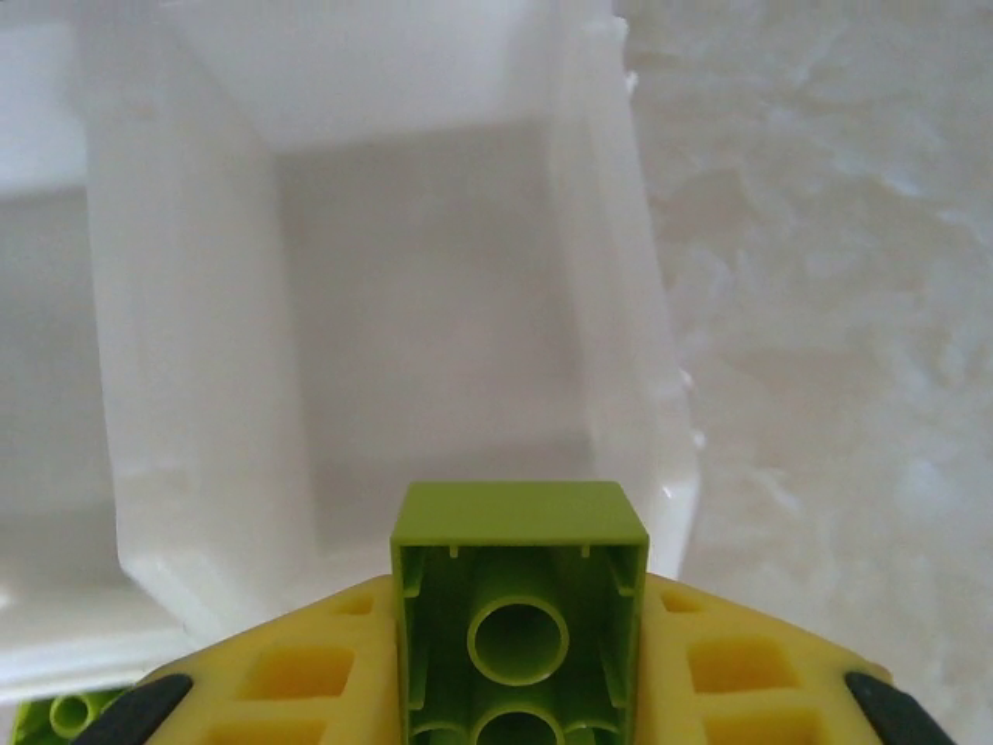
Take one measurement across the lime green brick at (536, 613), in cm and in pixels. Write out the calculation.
Physical span ≈ 3.0 cm
Endpoints: (397, 613), (640, 613)
Apparent span = 640 - 397 = 243 px
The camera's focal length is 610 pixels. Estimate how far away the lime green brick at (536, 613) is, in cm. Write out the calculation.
Depth = focal length · physical span / apparent span = 610 · 3.0 / 243 = 7.5 cm
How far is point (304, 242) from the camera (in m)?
0.22
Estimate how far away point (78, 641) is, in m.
0.17
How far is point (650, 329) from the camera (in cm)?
13.9
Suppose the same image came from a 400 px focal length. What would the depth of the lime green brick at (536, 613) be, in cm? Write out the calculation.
Depth = focal length · physical span / apparent span = 400 · 3.0 / 243 = 4.9 cm
